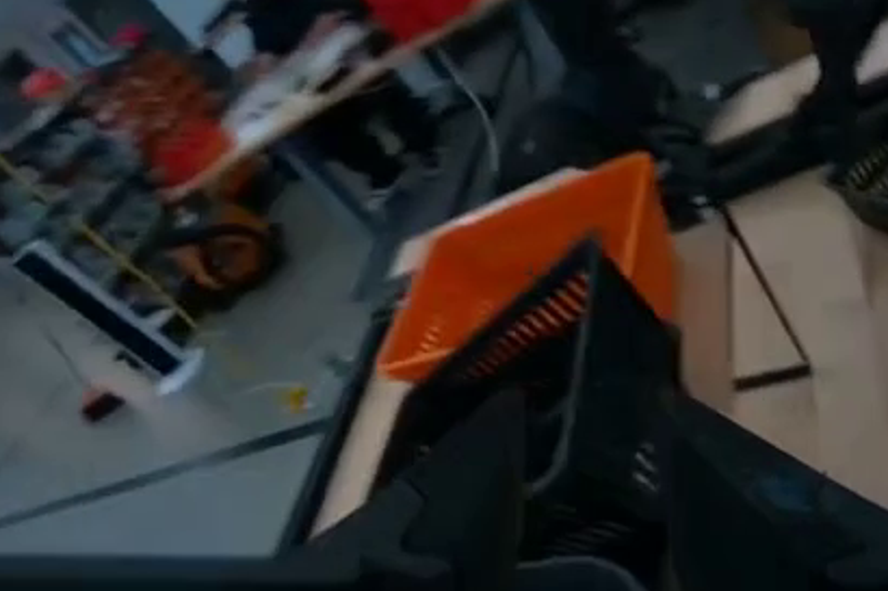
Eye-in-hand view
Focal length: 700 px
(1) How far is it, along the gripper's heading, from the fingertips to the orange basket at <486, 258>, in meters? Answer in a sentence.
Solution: The remaining forward travel before the fingers are even with the orange basket at <486, 258> is 0.328 meters.
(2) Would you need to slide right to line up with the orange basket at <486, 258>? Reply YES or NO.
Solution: NO
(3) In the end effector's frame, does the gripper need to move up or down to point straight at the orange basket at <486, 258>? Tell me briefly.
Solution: Shift down.
